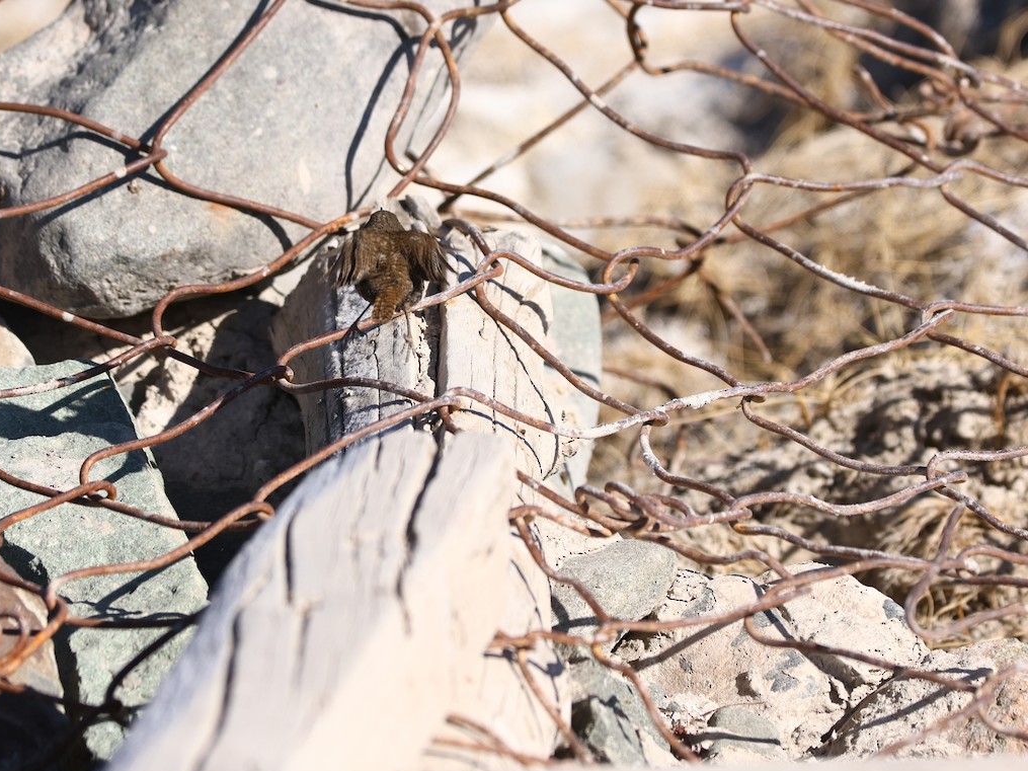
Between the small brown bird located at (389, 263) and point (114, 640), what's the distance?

The small brown bird located at (389, 263) and point (114, 640) are 29.1 cm apart.

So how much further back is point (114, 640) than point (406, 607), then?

The offset in depth of point (114, 640) relative to point (406, 607) is 18.7 cm.

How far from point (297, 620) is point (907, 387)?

Taking depth into account, point (907, 387) and point (297, 620) are 75.0 cm apart.

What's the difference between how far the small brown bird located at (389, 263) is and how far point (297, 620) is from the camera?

The additional distance from the camera to the small brown bird located at (389, 263), beyond point (297, 620), is 30.9 cm.

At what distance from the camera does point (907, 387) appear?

The z-distance from the camera to point (907, 387) is 136.3 cm.

